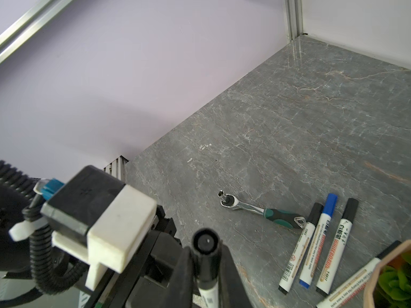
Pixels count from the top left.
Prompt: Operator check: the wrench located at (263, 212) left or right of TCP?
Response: right

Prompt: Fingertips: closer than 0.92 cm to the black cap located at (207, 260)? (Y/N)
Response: N

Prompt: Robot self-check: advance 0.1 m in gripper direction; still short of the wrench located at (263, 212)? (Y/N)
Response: Y

